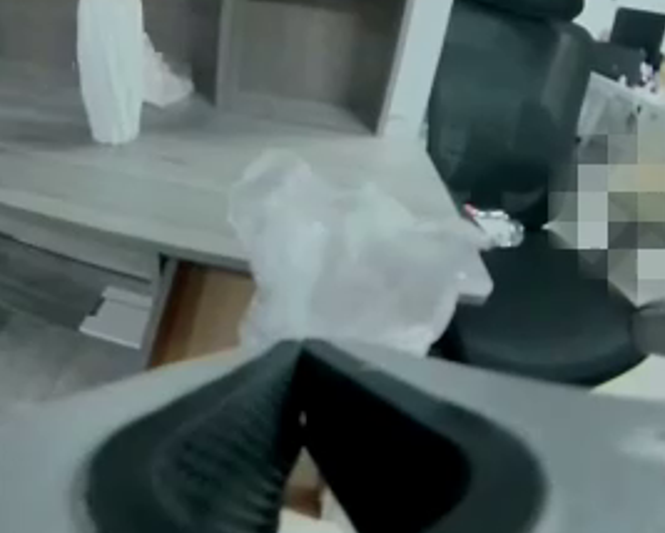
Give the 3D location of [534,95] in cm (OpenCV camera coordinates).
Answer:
(51.6, -39.4, 82.6)

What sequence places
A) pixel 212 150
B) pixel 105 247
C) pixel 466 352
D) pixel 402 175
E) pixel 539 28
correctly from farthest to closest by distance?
1. pixel 539 28
2. pixel 466 352
3. pixel 402 175
4. pixel 212 150
5. pixel 105 247

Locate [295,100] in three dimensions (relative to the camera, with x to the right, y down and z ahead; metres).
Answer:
(-0.061, -0.284, 0.603)

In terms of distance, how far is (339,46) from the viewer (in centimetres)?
55.6

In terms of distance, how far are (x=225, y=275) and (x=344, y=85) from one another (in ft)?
1.302

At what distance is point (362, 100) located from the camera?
2.022 feet

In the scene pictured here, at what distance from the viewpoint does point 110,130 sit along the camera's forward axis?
358 mm

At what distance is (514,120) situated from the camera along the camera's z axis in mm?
848

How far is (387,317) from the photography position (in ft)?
0.460

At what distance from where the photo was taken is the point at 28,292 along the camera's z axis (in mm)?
677

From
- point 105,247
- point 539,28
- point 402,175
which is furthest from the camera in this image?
point 539,28

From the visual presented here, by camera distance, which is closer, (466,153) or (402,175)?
(402,175)

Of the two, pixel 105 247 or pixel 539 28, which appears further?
pixel 539 28

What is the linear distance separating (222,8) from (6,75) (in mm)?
449

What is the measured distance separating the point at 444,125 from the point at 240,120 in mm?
548

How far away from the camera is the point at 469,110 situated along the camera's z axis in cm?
83.1

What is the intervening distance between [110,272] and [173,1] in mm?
570

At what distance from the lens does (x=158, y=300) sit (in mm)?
343

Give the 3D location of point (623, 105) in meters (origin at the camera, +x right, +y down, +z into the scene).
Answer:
(2.672, -1.251, 2.782)

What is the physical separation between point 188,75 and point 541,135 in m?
0.844

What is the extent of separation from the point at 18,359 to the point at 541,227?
4.681ft

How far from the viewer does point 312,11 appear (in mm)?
518

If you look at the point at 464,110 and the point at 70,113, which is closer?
the point at 70,113
